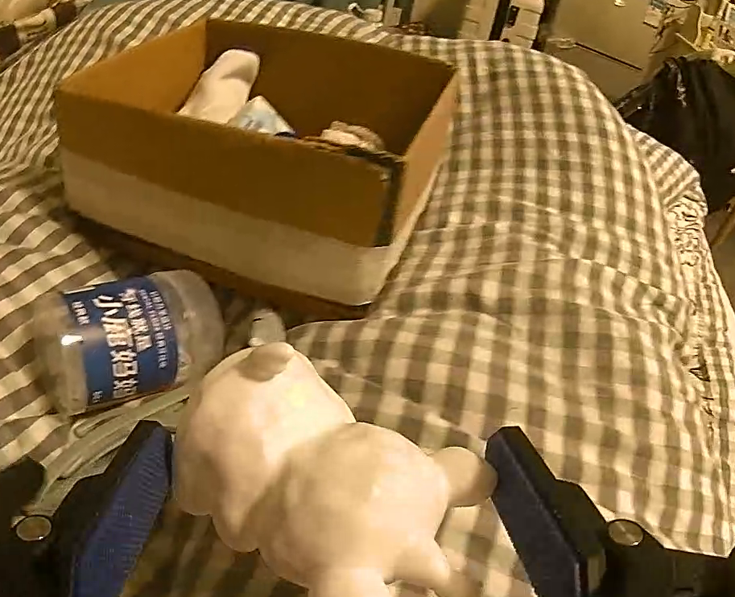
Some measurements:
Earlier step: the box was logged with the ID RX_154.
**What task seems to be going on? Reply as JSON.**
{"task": "picking up a pale toy-like figure, possibly to put it in the cardboard box"}

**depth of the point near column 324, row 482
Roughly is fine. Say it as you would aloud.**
nine centimetres

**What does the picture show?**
A gripper is around a pale, rounded toy-like figure above a checked cloth, with a plastic jar and an open cardboard box holding a few items nearby.

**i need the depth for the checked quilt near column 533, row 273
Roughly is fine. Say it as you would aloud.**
twenty-eight centimetres

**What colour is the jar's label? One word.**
Blue

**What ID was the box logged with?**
RX_154

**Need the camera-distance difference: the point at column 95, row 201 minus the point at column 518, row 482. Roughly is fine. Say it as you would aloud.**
eighteen centimetres

